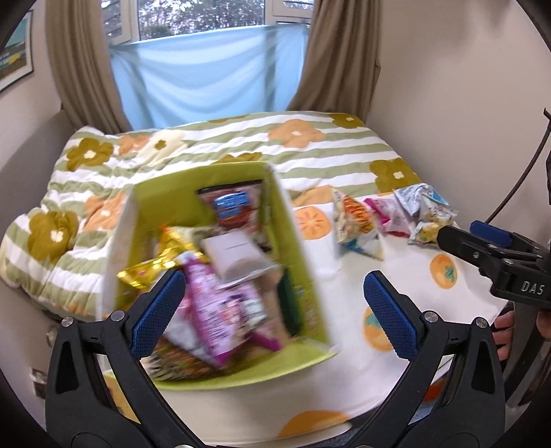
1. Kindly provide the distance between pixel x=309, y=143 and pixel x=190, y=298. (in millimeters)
910
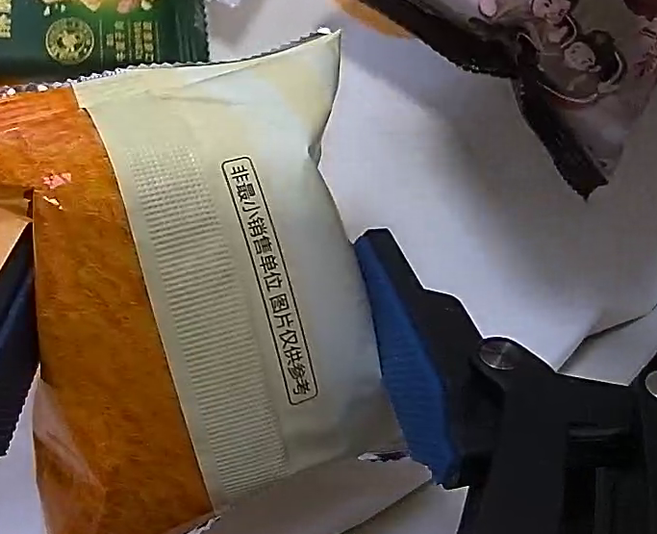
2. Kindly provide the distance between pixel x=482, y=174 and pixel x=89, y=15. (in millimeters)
134
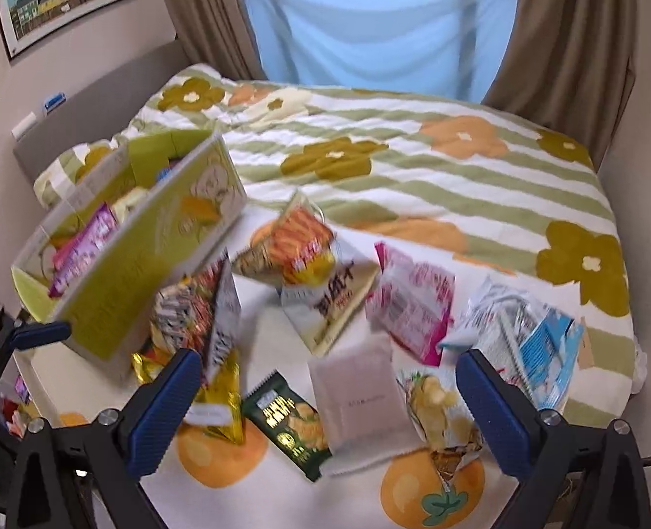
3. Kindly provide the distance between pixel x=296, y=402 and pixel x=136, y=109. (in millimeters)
1490
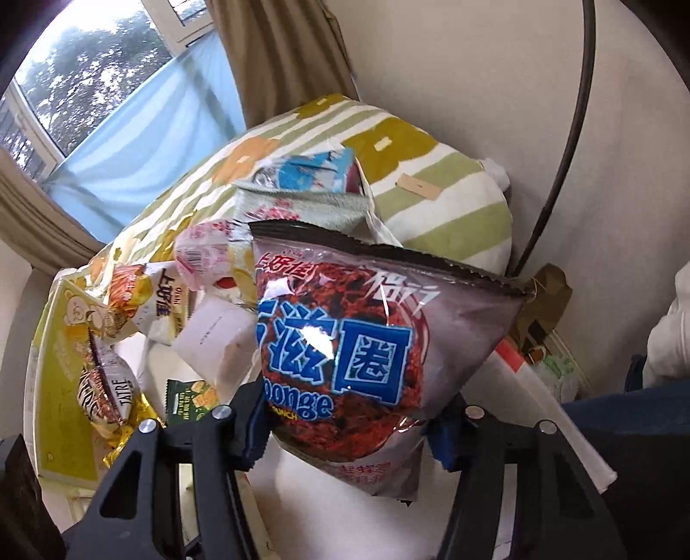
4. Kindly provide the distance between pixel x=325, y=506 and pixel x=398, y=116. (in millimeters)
1165
